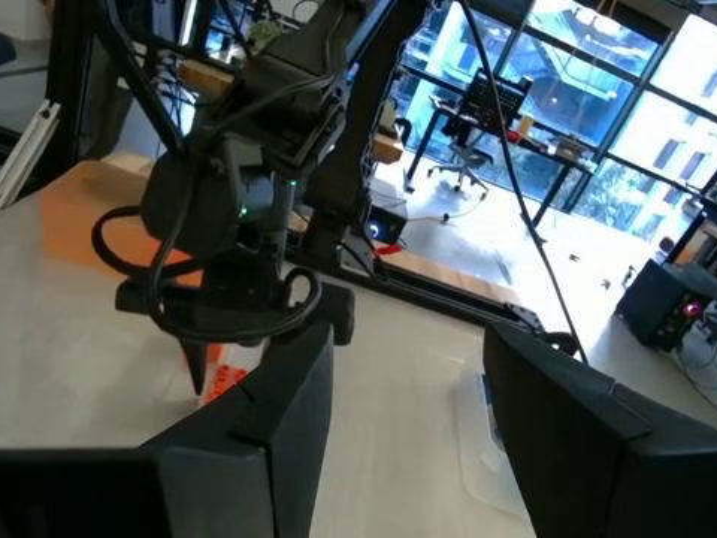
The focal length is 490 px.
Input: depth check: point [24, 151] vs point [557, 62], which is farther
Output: point [557, 62]
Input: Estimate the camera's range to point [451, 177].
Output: 4.40 metres
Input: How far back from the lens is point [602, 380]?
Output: 0.08 metres
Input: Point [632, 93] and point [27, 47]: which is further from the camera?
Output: point [632, 93]
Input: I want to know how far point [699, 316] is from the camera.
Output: 2.97 metres
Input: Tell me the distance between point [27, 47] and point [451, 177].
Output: 3.26 metres
